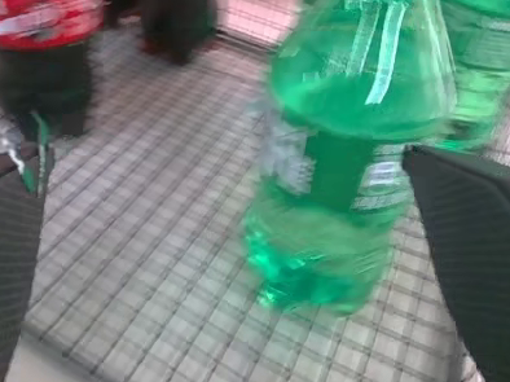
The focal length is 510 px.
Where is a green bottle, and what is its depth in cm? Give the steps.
Pixel: (355, 110)
Edge pixels: (268, 87), (447, 117)
Size in pixels = sqrt((447 - 268)^2 + (117 - 87)^2) = 181 px
True size: about 5.8 cm
Depth = focal length * true size / size in pixels = 510 * 5.8 / 181 = 16.3 cm
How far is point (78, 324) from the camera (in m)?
0.21
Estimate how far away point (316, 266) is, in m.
0.20
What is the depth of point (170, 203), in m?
0.27
